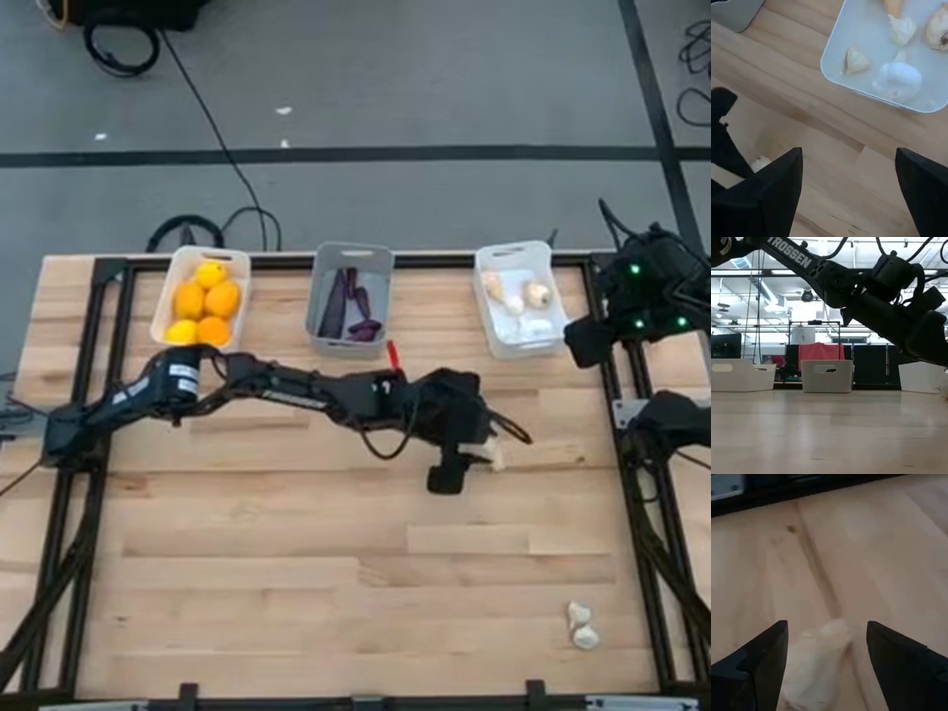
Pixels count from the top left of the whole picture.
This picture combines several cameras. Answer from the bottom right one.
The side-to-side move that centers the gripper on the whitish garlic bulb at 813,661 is 1 cm left.
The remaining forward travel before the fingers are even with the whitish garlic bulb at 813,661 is 3 cm.
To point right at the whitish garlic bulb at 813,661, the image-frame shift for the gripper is down.
